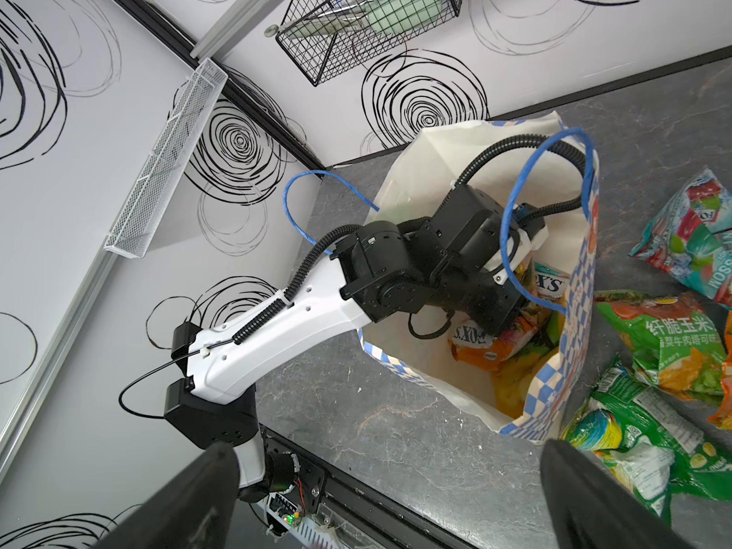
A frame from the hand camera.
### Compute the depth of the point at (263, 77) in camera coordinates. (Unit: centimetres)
I'd say 85.1 cm.

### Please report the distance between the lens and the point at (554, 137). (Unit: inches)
It's roughly 9.3 in from the lens.

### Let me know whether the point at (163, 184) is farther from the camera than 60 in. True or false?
False

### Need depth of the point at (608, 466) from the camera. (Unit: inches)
13.2 in, roughly.

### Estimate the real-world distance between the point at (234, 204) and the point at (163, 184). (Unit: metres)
My estimate is 0.194 m.

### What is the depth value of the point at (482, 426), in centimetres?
Its depth is about 46.4 cm.

